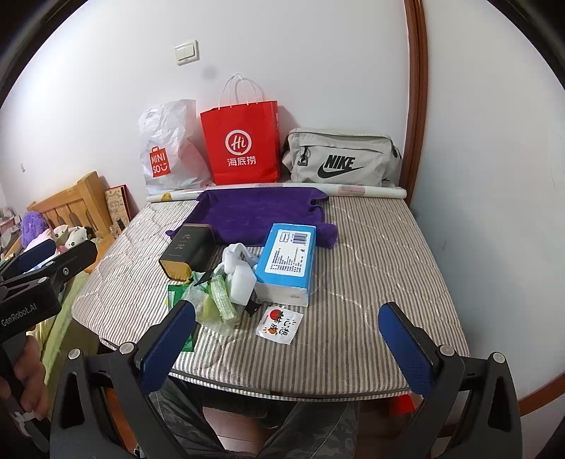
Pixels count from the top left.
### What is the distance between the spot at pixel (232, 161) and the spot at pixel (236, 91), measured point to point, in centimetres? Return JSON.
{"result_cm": 25.8}

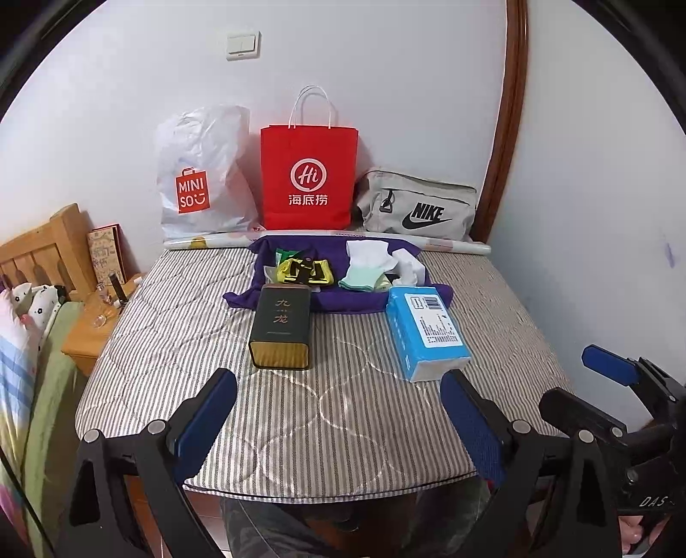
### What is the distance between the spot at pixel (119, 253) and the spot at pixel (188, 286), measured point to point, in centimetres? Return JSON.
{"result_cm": 50.8}

